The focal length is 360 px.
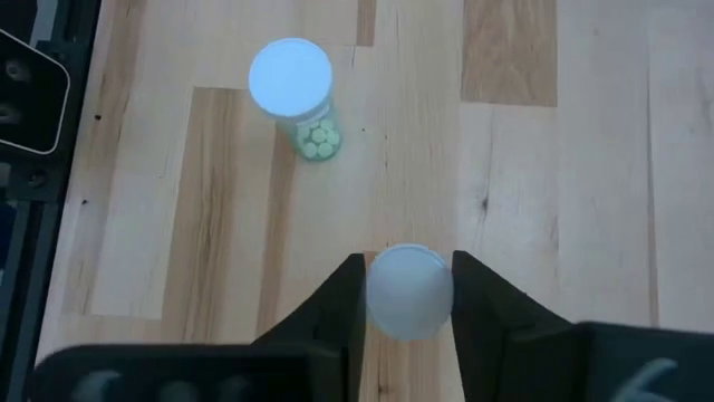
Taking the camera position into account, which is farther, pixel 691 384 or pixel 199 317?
pixel 199 317

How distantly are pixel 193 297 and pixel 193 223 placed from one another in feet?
0.111

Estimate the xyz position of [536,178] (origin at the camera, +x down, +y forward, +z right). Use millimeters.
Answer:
(-12, 168, 80)

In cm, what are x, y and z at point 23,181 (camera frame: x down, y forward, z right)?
(-1.0, 16.5, -15.8)

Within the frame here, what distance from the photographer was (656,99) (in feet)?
0.562

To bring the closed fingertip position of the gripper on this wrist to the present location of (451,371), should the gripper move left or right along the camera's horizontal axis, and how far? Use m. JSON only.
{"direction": "right", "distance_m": 0.028}

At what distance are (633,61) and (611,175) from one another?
0.059m

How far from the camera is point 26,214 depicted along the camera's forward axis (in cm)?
16.7

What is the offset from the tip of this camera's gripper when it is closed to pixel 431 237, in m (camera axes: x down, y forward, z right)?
(-0.003, 0.056, 0.020)

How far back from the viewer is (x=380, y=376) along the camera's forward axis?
15.7 cm

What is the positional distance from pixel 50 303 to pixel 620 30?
0.991 feet

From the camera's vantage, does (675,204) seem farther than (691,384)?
Yes

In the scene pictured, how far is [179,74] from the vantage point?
0.179 m

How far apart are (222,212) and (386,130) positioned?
87mm

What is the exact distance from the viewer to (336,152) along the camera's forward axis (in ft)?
0.560

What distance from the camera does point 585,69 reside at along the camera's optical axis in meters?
0.174

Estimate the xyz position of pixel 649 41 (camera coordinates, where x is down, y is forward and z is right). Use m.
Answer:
(-0.079, 0.176, 0.141)

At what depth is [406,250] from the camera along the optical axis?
0.339 feet

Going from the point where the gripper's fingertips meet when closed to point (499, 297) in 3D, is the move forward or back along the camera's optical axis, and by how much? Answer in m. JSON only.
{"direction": "back", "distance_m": 0.036}

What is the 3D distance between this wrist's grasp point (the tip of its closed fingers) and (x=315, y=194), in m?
0.072

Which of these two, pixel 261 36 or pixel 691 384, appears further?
pixel 261 36

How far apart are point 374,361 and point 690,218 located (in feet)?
0.517

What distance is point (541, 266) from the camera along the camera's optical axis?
0.162 meters

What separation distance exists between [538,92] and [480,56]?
0.033 metres

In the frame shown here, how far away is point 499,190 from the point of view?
0.549 ft
